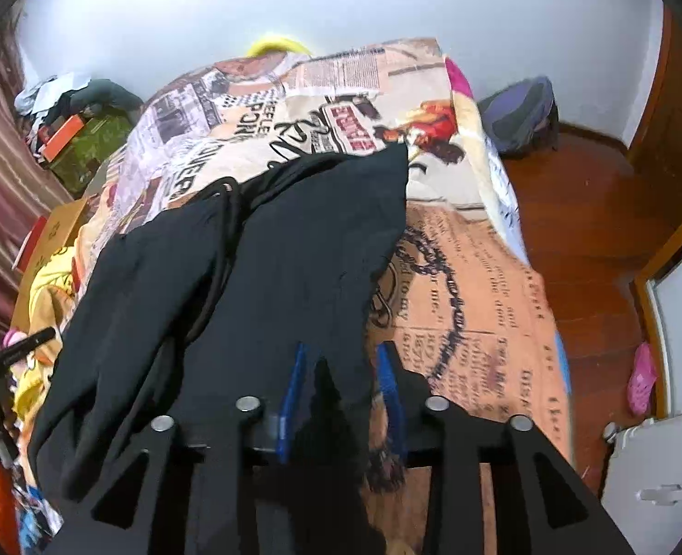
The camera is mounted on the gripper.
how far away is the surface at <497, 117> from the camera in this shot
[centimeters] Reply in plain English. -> From the viewpoint of this photo, the surface at <497, 117> is 91.4 cm away.
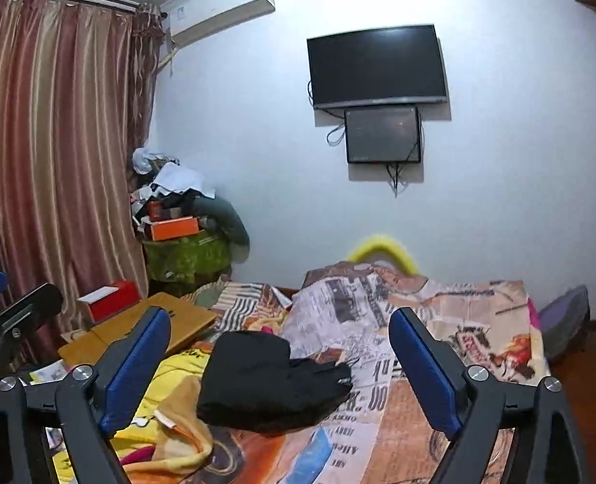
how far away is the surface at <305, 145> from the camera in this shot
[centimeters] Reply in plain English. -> From the viewpoint of this photo, the surface at <305, 145> is 164.2 cm away.
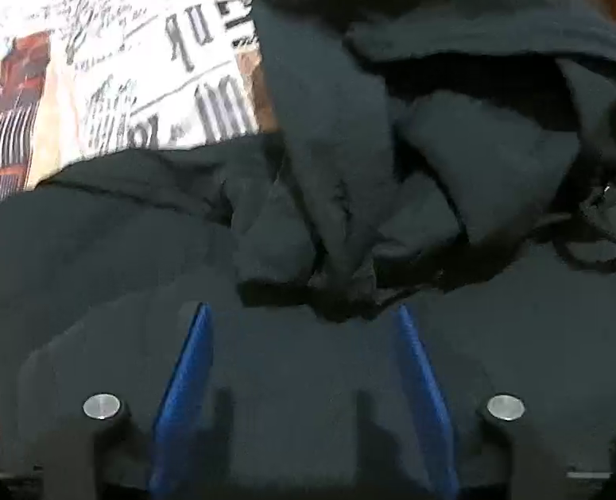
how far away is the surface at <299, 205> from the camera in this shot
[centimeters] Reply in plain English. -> From the viewpoint of this photo, the surface at <299, 205> is 20.9 cm away.
